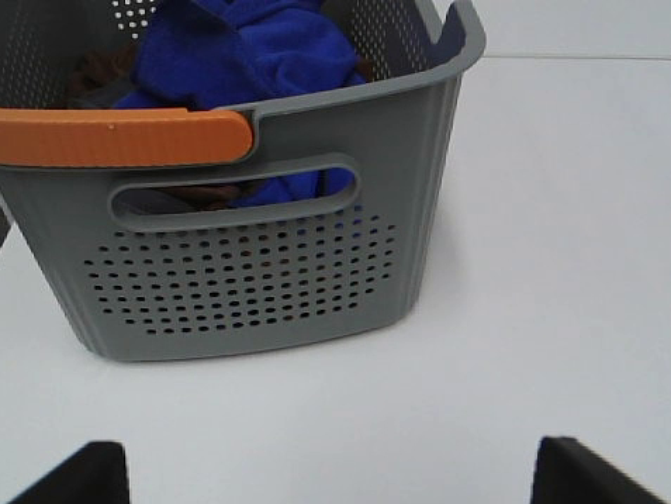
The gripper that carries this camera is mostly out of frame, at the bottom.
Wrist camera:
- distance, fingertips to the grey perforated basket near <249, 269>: 26.9 centimetres
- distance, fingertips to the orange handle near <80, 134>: 22.7 centimetres
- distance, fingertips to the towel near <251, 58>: 40.4 centimetres
